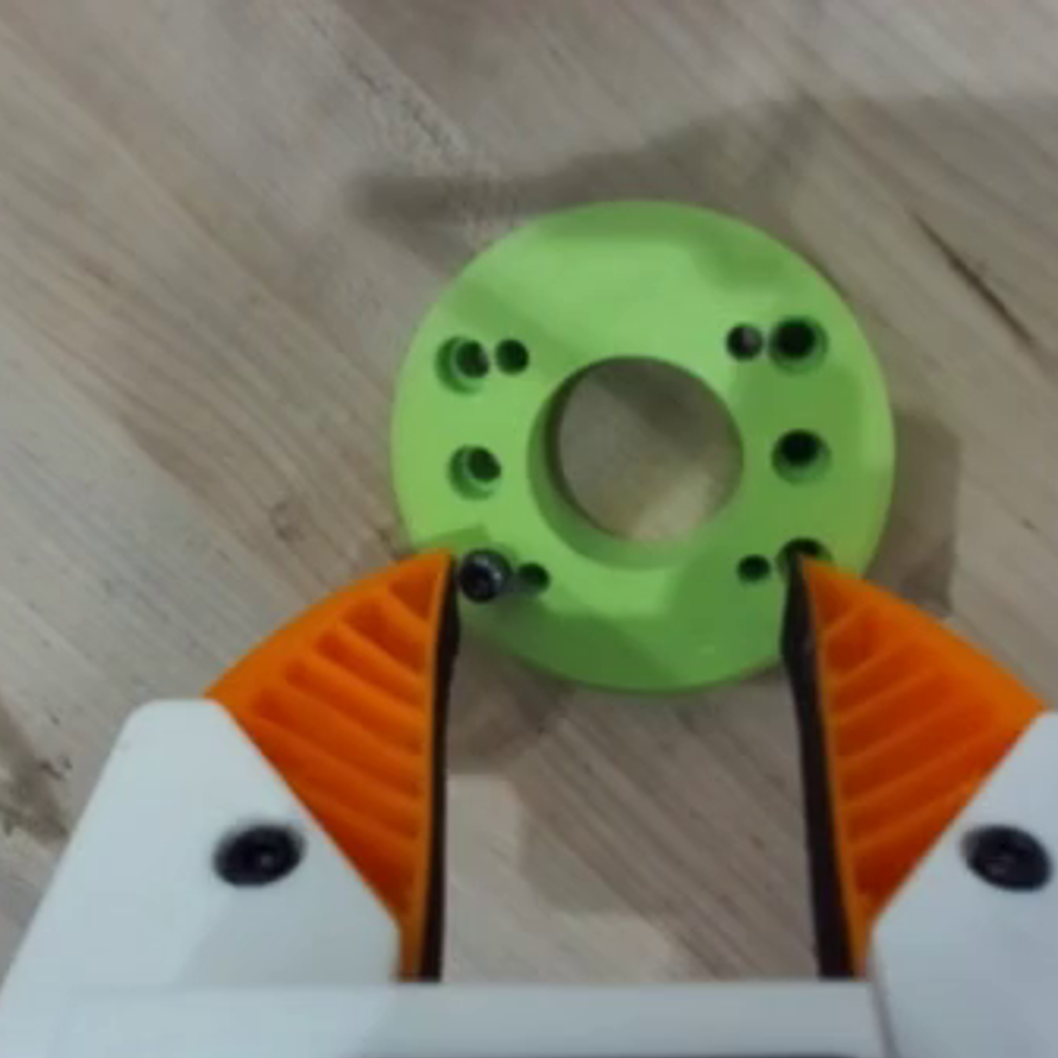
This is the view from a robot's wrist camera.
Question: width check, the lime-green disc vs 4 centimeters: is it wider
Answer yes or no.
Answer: yes

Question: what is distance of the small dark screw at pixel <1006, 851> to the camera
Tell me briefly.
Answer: Somewhere near 14 centimeters.

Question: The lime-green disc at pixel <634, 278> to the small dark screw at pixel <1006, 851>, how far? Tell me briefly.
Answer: approx 12 centimeters

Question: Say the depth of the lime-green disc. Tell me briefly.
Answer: Roughly 21 centimeters from the viewpoint.

